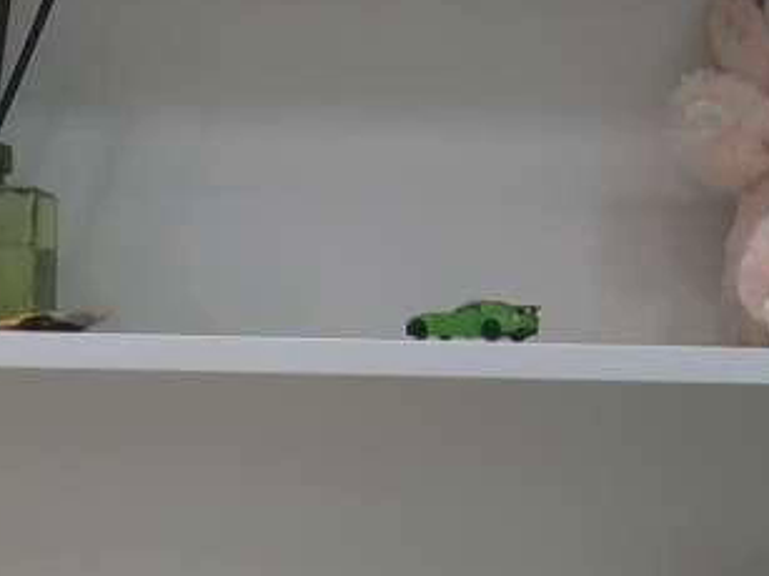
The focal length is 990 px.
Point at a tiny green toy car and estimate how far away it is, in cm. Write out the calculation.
Pixel: (477, 321)
Edges: (412, 319), (537, 322)
Size in the image = √((537 − 412)² + (322 − 319)²) = 125 px
Actual size ≈ 7.6 cm
Depth = focal length × actual size ÷ size in the image = 990 × 7.6 ÷ 125 = 60.2 cm
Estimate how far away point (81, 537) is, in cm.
75.3
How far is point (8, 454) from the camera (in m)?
0.750
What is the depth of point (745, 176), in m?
0.631
